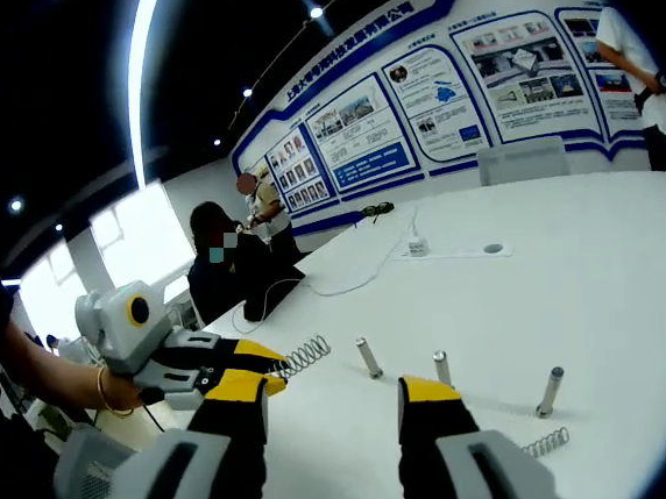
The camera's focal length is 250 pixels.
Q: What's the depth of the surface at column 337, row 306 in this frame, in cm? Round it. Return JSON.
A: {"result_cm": 48}
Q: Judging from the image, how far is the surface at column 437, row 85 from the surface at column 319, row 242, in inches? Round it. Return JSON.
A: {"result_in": 112}
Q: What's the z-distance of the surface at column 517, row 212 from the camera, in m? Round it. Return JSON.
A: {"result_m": 0.50}
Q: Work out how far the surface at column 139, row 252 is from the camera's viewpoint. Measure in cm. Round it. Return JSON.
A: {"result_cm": 331}
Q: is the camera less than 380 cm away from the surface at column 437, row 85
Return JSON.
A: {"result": true}
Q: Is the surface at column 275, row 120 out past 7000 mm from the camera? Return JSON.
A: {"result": false}
